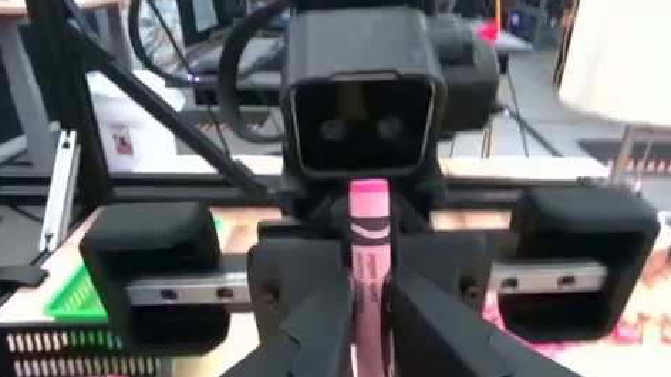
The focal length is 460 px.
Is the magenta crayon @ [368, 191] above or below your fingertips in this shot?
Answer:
above
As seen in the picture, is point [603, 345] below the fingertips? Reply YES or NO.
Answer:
YES
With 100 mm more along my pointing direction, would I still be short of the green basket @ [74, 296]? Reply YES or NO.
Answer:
YES
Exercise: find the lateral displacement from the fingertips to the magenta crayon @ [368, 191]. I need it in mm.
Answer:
left: 3 mm
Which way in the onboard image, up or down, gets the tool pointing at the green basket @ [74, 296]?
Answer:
down
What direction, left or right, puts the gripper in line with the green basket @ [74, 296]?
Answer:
left
